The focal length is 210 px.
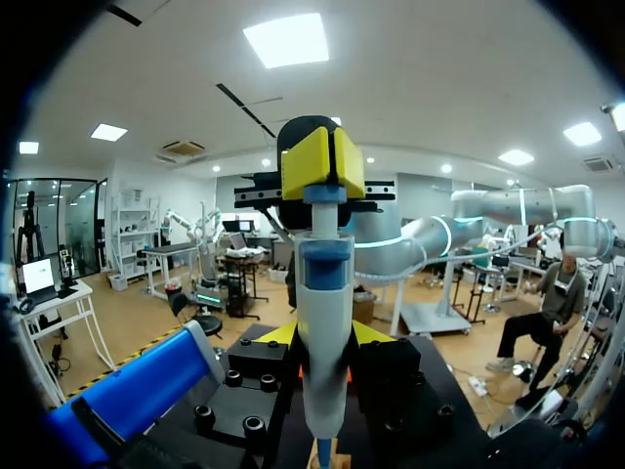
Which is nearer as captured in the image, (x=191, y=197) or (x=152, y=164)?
(x=152, y=164)

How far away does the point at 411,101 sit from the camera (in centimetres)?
183.3

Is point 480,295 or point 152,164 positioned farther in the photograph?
point 152,164

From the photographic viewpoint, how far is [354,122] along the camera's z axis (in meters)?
2.63

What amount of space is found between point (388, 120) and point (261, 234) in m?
4.27

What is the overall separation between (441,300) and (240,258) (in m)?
2.41

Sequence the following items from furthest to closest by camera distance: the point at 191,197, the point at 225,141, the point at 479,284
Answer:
the point at 191,197 > the point at 479,284 > the point at 225,141

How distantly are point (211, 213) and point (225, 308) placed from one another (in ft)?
5.39

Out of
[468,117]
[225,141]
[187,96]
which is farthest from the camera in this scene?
[225,141]

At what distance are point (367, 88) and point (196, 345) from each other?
2441 mm

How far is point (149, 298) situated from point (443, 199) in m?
6.96

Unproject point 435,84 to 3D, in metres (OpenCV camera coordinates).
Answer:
(1.137, -1.619, 1.390)

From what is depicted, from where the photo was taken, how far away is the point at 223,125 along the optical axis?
2.47 metres

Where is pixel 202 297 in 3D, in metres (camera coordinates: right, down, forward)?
(-1.573, 0.696, 2.334)

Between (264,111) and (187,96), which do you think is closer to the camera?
(187,96)

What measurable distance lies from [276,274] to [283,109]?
269.4 cm

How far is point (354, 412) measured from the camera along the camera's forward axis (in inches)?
13.67

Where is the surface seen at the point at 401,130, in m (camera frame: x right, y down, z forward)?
(1.230, -1.771, 2.703)

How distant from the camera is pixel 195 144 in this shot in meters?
2.95

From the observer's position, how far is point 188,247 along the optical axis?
2.85 meters

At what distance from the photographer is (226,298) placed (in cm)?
231.7

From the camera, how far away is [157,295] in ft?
7.90

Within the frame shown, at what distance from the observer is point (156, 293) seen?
242.2cm
